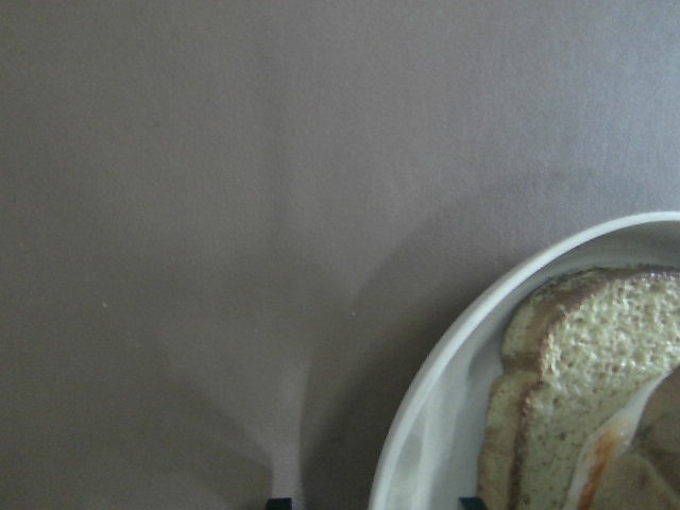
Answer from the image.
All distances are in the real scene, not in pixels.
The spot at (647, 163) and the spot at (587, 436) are 4.2in apart.
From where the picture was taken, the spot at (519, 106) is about 6.5in away.
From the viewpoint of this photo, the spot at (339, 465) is 6.4in away.
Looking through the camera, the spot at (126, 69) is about 5.0in away.
